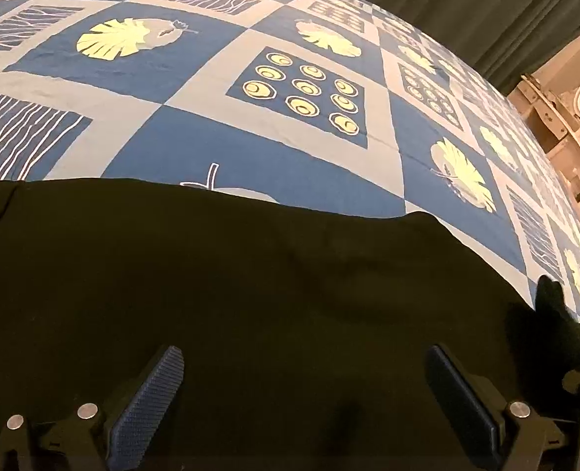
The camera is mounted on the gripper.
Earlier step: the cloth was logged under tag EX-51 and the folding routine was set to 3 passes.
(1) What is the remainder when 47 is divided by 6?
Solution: The remainder is 5, because 6 times 7 is 42.
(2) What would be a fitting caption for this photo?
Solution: Dark cloth on a patterned bedsheet
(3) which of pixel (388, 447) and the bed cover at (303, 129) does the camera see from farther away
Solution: the bed cover at (303, 129)
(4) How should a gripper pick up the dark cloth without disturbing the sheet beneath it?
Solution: Pinch an edge gently and lift slowly.
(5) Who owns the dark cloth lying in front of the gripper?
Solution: The photo can't tell.
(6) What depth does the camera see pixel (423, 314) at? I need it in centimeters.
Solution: 16.9 centimeters
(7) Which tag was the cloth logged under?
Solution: EX-51
